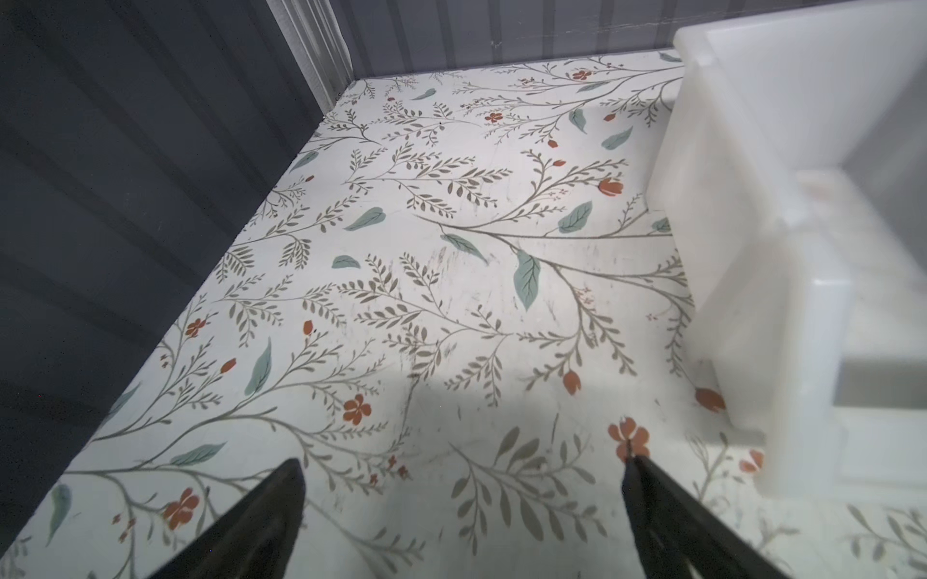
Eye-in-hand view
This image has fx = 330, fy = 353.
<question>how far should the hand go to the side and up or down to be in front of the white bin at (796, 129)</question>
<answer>Right 7.0 inches and up 3.2 inches.</answer>
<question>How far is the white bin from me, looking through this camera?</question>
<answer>Around 6.8 inches.</answer>
